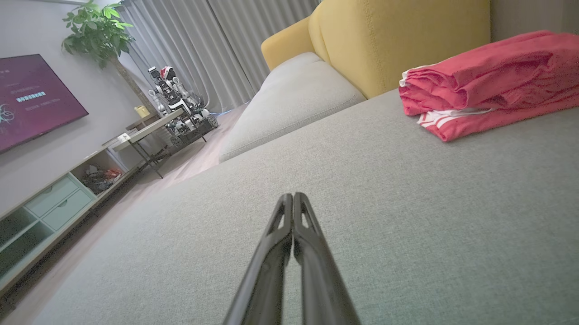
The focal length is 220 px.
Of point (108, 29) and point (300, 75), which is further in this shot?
point (108, 29)

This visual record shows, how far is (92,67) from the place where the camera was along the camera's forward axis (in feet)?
9.04

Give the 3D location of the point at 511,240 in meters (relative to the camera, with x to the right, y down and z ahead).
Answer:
(0.170, 0.061, 0.166)

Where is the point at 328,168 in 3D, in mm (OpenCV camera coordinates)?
(55, 10, 324)

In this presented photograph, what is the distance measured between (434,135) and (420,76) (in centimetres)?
9.2

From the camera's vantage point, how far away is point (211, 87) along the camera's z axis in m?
3.72

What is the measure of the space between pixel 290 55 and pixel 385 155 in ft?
8.71

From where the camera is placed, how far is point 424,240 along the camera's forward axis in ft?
0.64

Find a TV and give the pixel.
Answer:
[32, 99]

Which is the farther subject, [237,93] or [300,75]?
[237,93]

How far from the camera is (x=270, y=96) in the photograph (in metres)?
1.08

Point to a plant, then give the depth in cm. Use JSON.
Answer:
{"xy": [99, 31], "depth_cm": 298.8}

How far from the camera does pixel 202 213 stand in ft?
1.26

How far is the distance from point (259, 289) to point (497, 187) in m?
0.24

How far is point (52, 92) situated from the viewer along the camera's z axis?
215.3 centimetres

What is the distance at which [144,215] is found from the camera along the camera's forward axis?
507 mm

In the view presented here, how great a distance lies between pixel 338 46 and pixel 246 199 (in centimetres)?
89.7

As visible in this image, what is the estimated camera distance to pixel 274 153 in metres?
0.45

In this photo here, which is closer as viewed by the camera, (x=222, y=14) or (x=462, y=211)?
(x=462, y=211)
